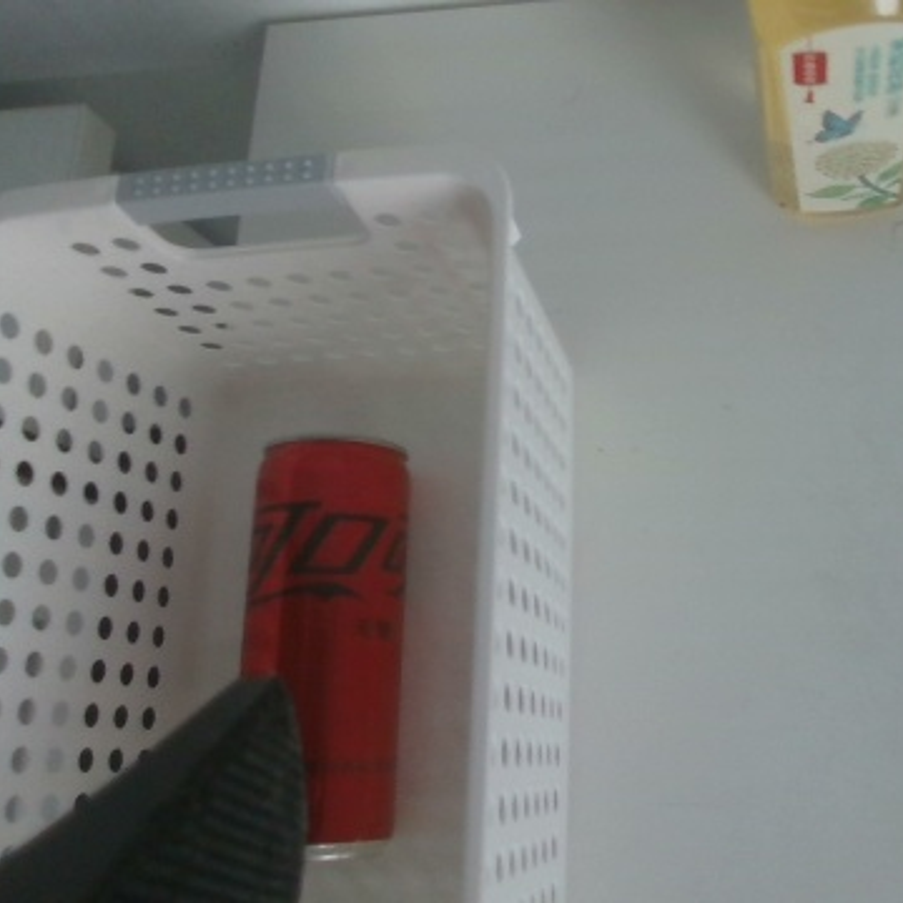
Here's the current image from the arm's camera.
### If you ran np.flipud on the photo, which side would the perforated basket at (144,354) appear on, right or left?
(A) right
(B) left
B

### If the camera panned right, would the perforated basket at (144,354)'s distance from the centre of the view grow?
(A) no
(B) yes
B

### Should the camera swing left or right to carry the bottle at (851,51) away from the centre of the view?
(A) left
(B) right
A

